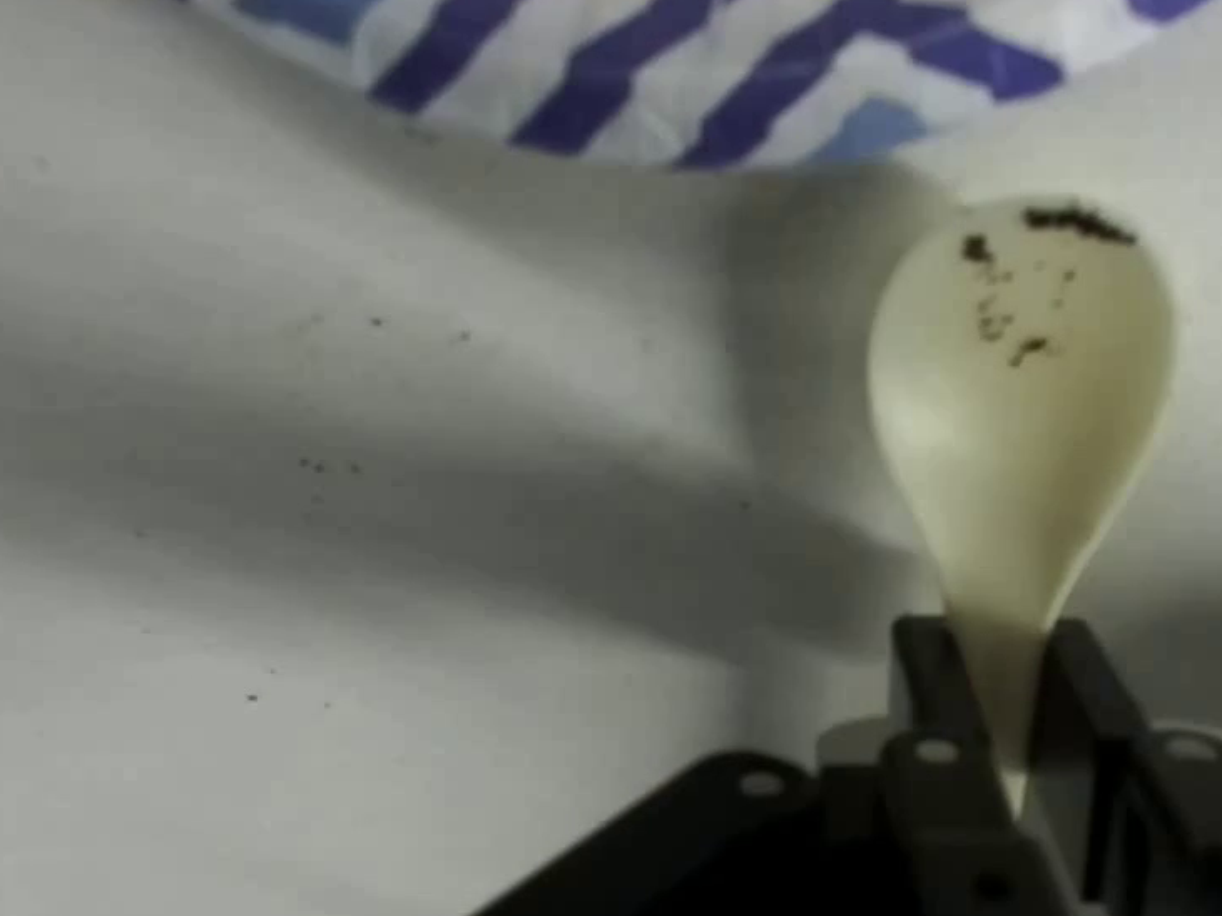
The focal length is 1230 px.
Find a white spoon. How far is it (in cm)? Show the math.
Pixel: (1002, 423)
Endpoints: (876, 439), (1108, 524)
Span in pixels = √((1108 - 876)² + (524 - 439)²) = 247 px
Real span ≈ 3.1 cm
Depth = focal length × real span / span in pixels = 1230 × 3.1 / 247 = 15.4 cm
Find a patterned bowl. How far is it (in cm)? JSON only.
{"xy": [754, 64], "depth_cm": 10.4}
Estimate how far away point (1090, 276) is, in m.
0.144
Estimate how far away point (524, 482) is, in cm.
17.7
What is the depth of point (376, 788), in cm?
21.7
